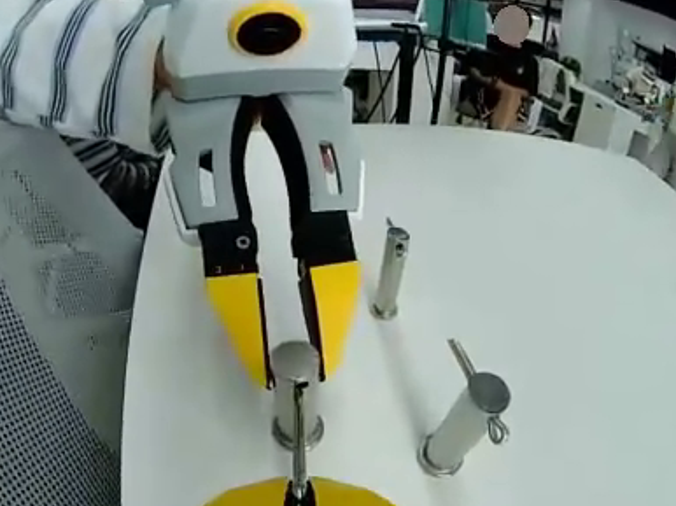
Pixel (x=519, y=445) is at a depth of 17.3 cm.
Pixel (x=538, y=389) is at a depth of 20.4 cm.
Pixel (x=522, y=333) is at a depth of 24.3 cm.
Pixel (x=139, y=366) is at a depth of 19.7 cm.
